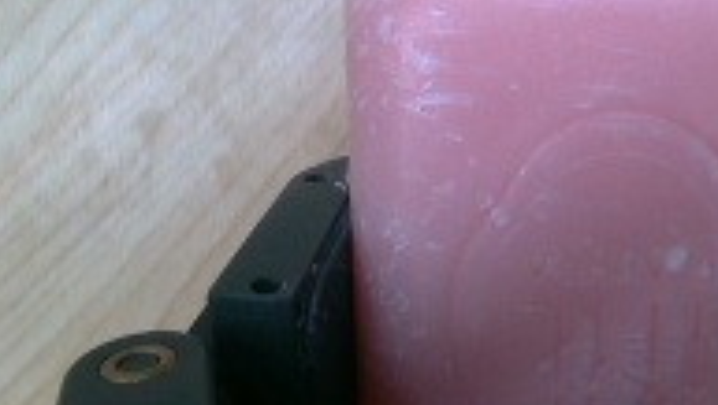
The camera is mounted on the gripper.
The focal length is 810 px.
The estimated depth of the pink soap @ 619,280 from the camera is 7 centimeters.
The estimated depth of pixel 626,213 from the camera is 7 centimeters.
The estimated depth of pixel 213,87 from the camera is 12 centimeters.
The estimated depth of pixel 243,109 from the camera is 12 centimeters.
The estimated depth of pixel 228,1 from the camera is 12 centimeters.
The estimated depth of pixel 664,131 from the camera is 7 centimeters.
